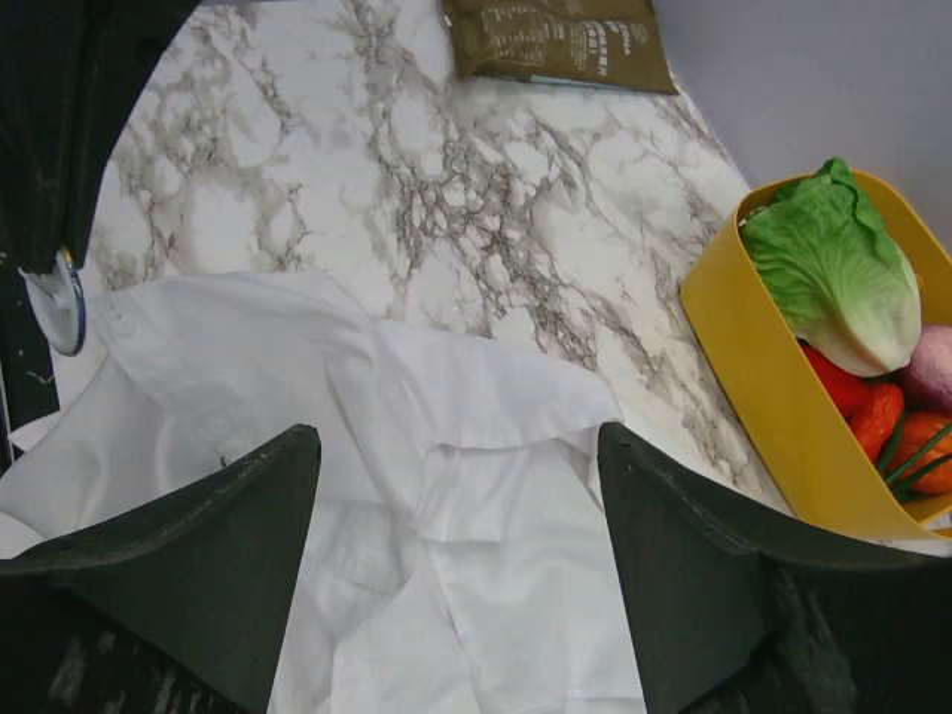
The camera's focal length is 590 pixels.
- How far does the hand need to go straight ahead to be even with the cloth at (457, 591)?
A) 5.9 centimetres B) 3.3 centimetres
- A
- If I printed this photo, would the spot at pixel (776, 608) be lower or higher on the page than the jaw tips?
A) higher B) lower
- B
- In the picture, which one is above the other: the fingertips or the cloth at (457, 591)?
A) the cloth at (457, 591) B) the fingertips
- B
